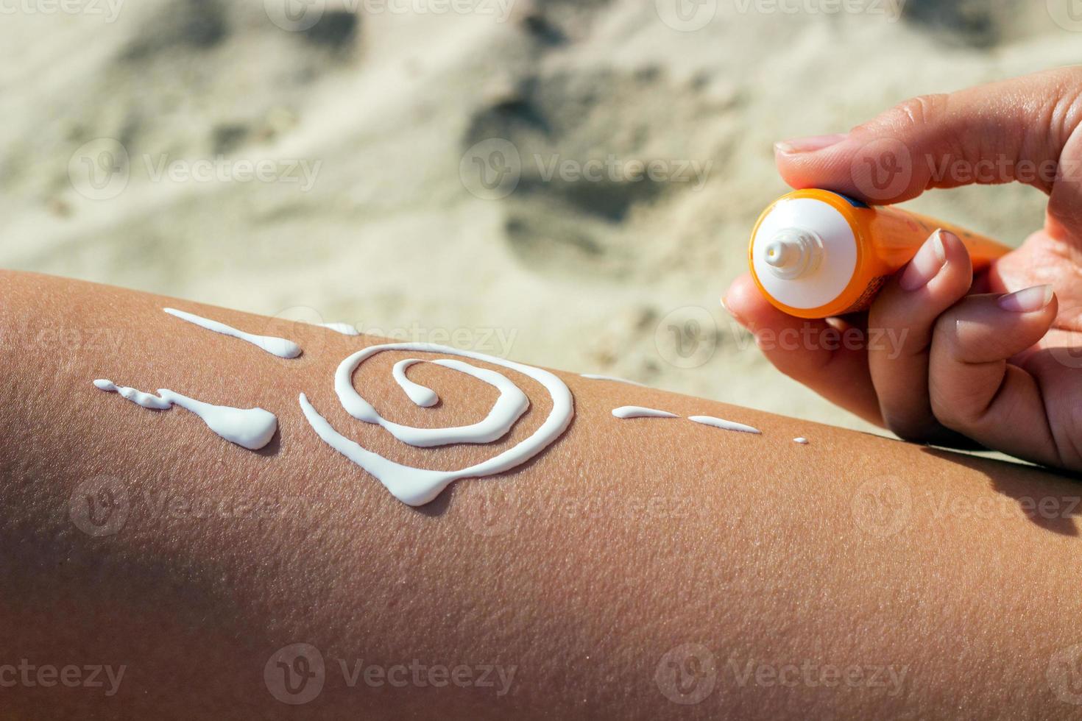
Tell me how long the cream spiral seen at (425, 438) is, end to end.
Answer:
6.7 cm
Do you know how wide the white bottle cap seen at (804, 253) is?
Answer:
2.9 cm
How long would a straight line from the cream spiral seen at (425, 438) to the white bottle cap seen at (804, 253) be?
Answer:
11.0 cm
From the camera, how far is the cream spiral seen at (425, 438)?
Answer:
36.1 cm
